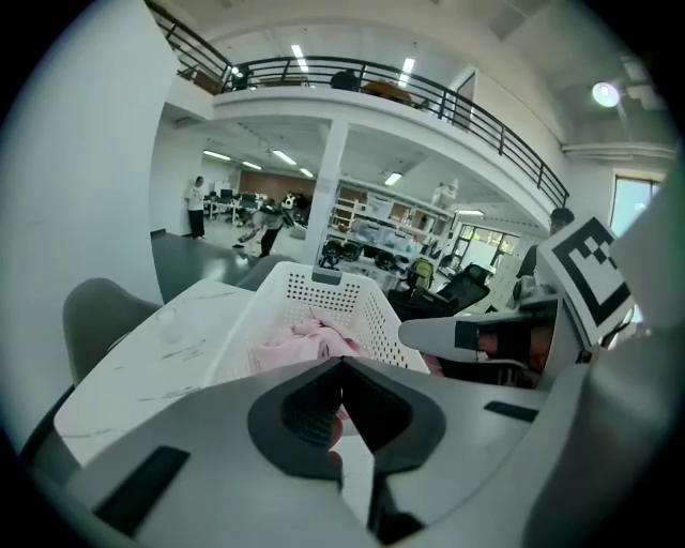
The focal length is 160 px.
The range from the camera to the surface at (298, 264) is 40 centimeters.
Taking the surface at (290, 291) as the reference, the surface at (377, 244) is farther away by 204 centimeters.
Looking through the camera, the surface at (346, 247) is about 271 centimeters away.
As for the surface at (474, 164) and the surface at (285, 346), the farther away is the surface at (474, 164).
The surface at (311, 262) sits 261 centimeters from the camera.
The surface at (474, 164) and the surface at (346, 247) sit about 253 centimeters from each other.
The distance separating the surface at (285, 346) and the surface at (298, 264) is roughly 23 centimeters.
